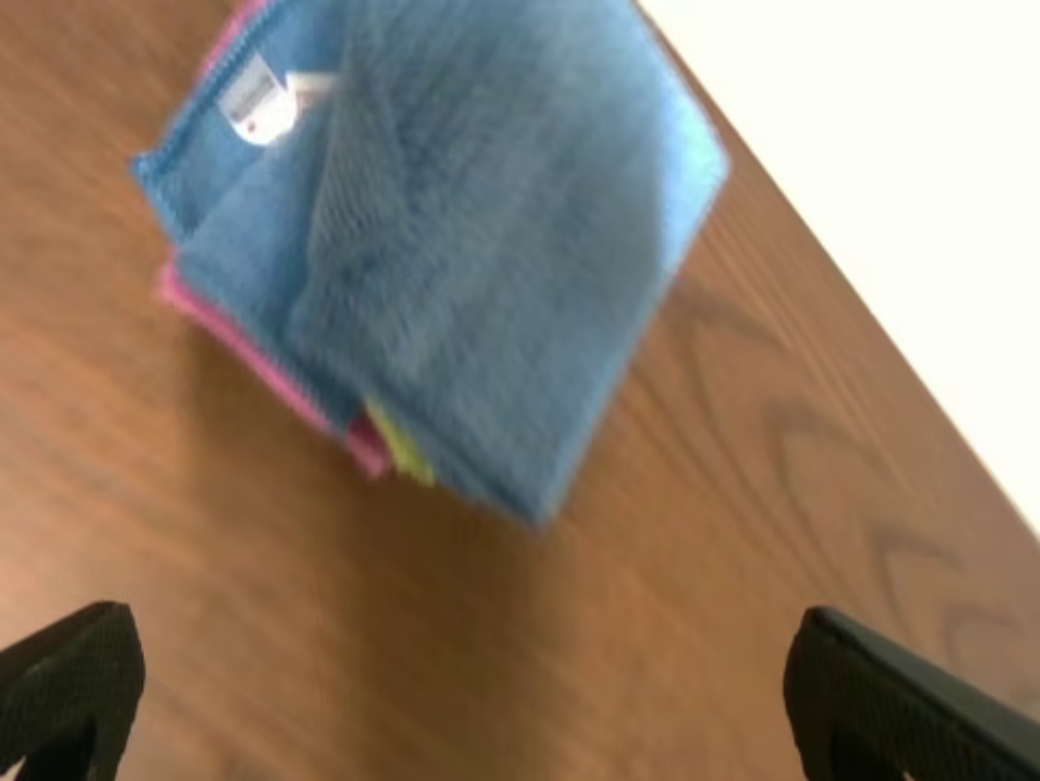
Q1. Measure the width of the white tag at (257, 101) from the image. Measure in centimeters.
A1. 1.6 cm

